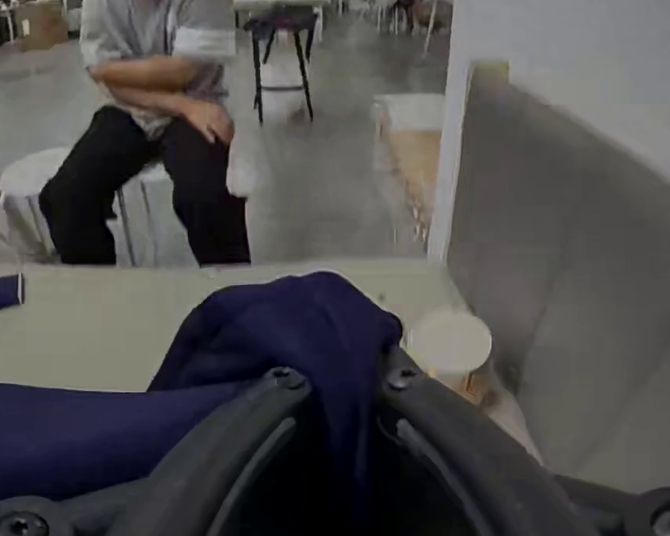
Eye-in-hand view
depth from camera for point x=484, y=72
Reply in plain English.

The camera is 590 mm from point x=484, y=72.

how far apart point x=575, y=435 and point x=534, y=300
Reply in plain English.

I get 169 mm.

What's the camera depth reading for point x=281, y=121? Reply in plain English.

Close to 2790 mm.

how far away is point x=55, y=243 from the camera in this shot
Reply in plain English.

Close to 961 mm.

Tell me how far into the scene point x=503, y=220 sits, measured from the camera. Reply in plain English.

Around 568 mm.

